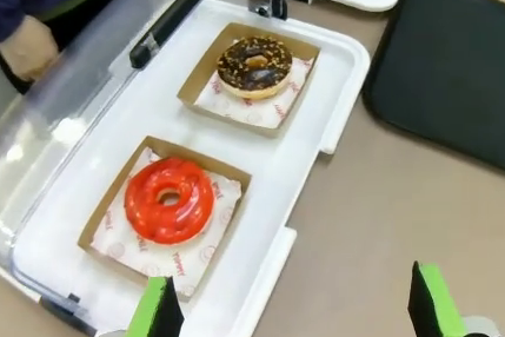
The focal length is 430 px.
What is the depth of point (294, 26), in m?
0.564
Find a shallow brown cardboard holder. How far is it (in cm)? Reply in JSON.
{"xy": [301, 50], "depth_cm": 54.3}
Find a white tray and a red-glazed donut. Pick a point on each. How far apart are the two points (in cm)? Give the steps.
White tray: pixel (223, 312), depth: about 38.3 cm
Red-glazed donut: pixel (163, 224), depth: about 40.0 cm
Gap across the image: about 10.1 cm
Depth gap = 40.0 - 38.3 = 1.7 cm
Total distance = sqrt(gap across the image^2 + depth gap^2) = sqrt(10.1^2 + 1.7^2) = 10.2 cm
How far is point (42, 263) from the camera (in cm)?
41.1
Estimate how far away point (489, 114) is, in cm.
51.0
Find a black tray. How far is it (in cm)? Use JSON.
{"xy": [458, 74], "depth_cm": 54.5}
